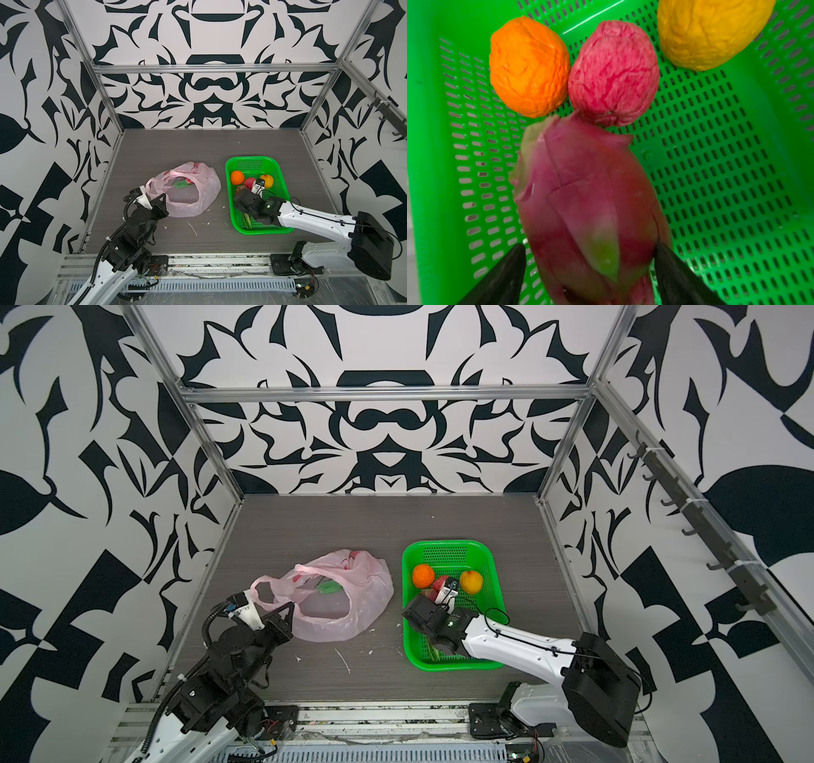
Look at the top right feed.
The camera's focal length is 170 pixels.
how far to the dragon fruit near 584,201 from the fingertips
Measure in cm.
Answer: Approx. 3.9cm.
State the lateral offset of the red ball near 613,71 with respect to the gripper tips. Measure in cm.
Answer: 1.2cm right.
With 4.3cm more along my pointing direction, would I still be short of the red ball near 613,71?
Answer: Yes.
